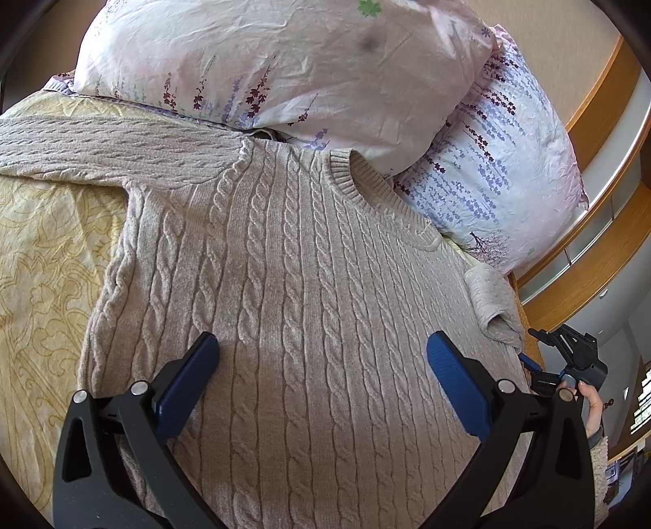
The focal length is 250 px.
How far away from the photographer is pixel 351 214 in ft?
0.892

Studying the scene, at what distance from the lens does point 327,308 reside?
16.5cm

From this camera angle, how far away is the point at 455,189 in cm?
35.3

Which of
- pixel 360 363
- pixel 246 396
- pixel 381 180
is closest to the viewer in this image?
pixel 246 396

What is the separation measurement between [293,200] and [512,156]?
0.365 meters

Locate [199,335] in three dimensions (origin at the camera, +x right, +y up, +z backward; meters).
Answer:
(-0.055, -0.031, -0.099)

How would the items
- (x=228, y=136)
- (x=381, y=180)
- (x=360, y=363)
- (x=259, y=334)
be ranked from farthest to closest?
(x=381, y=180), (x=228, y=136), (x=360, y=363), (x=259, y=334)

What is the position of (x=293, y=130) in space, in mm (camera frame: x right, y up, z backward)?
(-37, 159, -261)

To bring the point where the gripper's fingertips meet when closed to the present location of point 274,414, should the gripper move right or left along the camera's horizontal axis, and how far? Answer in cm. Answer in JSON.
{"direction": "left", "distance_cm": 2.3}

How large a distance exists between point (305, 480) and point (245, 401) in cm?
4.9

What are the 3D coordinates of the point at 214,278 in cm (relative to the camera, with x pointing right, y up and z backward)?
(-5.9, -0.6, -12.6)

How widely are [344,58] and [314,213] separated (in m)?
0.168

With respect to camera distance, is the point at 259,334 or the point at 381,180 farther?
the point at 381,180

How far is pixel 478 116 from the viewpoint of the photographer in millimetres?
288

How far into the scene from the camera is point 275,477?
0.263 feet

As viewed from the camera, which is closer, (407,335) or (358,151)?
(407,335)

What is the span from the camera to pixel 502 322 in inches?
11.96

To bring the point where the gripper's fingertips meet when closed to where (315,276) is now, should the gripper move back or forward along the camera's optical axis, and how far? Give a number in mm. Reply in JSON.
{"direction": "forward", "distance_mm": 47}

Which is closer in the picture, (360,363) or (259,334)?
(259,334)

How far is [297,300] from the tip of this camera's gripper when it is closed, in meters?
0.032

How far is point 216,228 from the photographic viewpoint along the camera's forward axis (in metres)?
0.151

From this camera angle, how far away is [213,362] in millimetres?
98

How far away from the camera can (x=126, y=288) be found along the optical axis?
9.5 cm

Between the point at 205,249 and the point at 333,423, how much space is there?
11.7 centimetres

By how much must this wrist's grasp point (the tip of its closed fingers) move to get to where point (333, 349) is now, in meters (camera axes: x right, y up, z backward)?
(0.006, -0.016, -0.016)

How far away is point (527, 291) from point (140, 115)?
6.593 ft

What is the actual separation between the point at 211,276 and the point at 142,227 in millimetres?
49
